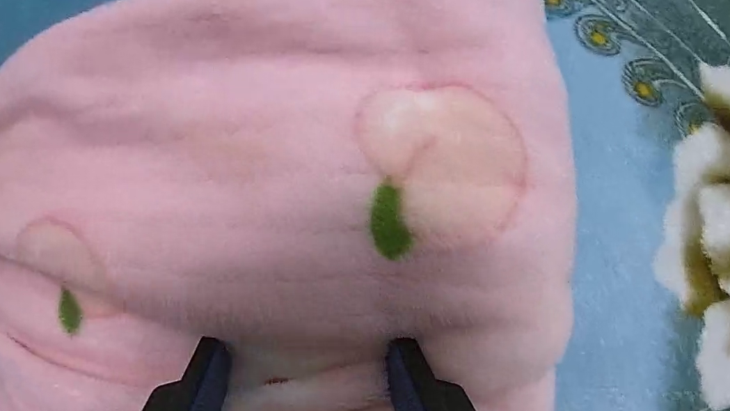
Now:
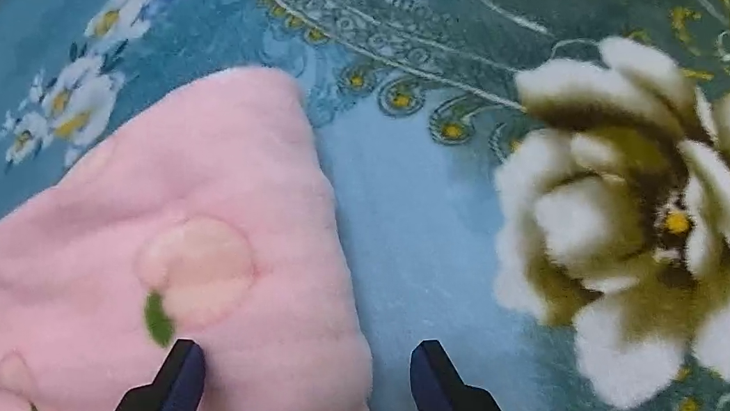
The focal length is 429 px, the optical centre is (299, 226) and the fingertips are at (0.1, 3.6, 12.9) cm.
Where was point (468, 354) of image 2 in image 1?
[616, 319]
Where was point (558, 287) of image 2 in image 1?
[702, 277]
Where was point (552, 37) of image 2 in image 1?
[729, 46]
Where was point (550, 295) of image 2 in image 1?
[694, 282]
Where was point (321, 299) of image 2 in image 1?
[569, 233]
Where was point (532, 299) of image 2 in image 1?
[681, 281]
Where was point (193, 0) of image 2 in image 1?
out of view
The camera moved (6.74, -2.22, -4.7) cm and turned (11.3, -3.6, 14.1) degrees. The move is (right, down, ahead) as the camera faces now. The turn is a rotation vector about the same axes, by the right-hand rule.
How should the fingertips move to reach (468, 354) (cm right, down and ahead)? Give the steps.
Match in image 1: (616, 319)
Lens distortion: too large to triangulate
Depth by eye: about 14.7 cm
Right of the camera: about 6.4 cm
Down from the camera: about 4.8 cm
From the fingertips = (right, down, depth) - fingertips = (6.4, 4.8, 14.7) - (0.1, 3.6, 12.9) = (6.3, 1.2, 1.8) cm
Between the fingers? no
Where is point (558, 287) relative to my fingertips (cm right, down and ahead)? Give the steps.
Match in image 1: (702, 277)
Lens distortion: too large to triangulate
Depth by eye: about 13.9 cm
Right of the camera: about 9.8 cm
Down from the camera: about 2.3 cm
From the fingertips = (right, down, depth) - fingertips = (9.8, 2.3, 13.9) - (0.1, 3.6, 12.9) = (9.7, -1.3, 1.0) cm
Between the fingers? no
